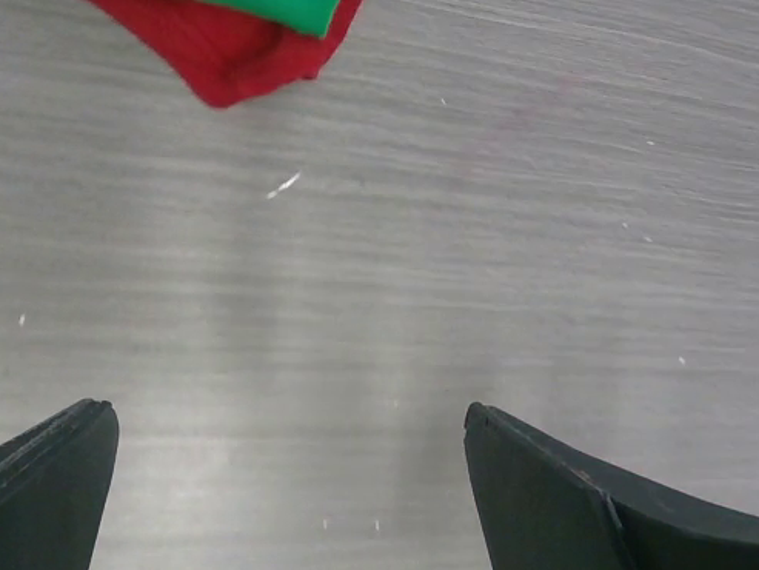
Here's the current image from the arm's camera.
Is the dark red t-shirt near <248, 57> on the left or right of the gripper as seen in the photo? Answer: Left.
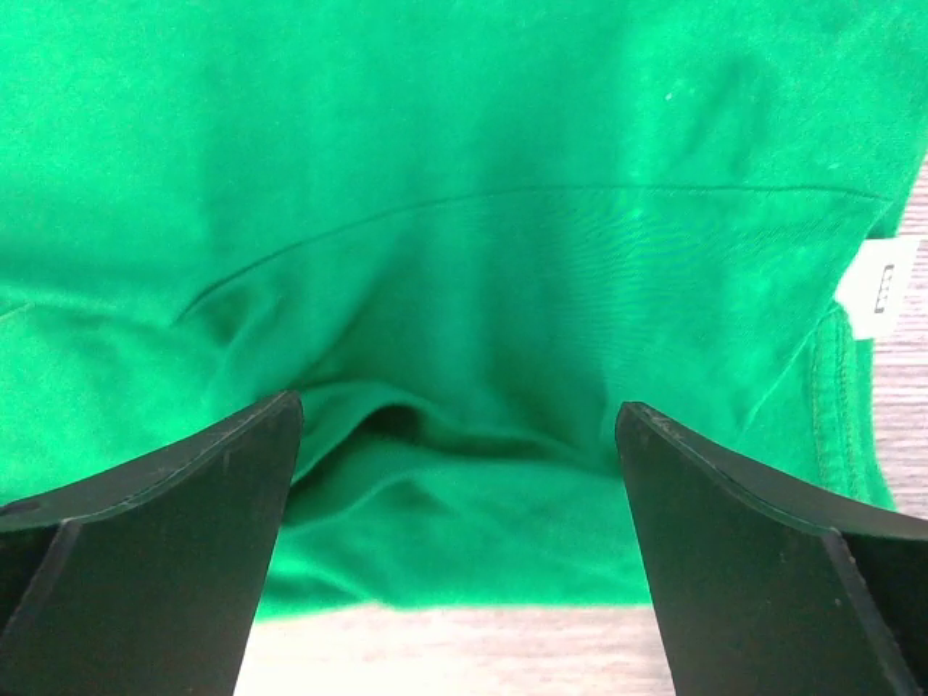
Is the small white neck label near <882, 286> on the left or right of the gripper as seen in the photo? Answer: Right.
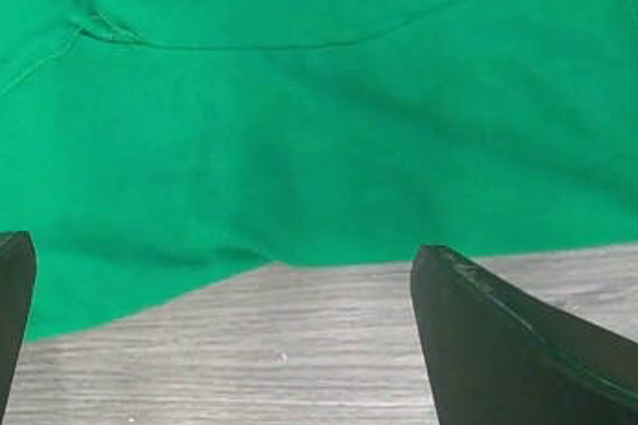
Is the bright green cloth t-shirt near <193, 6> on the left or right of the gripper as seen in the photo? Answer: Left.
